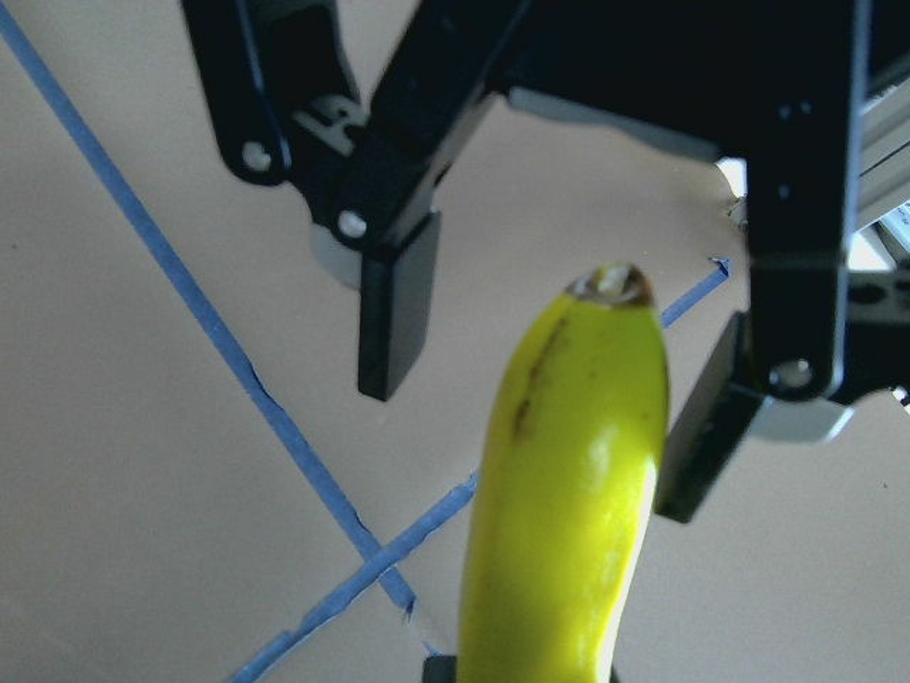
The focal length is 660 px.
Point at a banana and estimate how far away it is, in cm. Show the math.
Location: (576, 430)
Edge pixels: (483, 462), (652, 493)
Apparent size = √((652 - 483)² + (493 - 462)²) = 172 px
Real size ≈ 3.0 cm
Depth = focal length · real size / apparent size = 660 · 3.0 / 172 = 11.5 cm
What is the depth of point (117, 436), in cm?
27.7
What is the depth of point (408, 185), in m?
0.107
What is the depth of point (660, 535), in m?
0.367
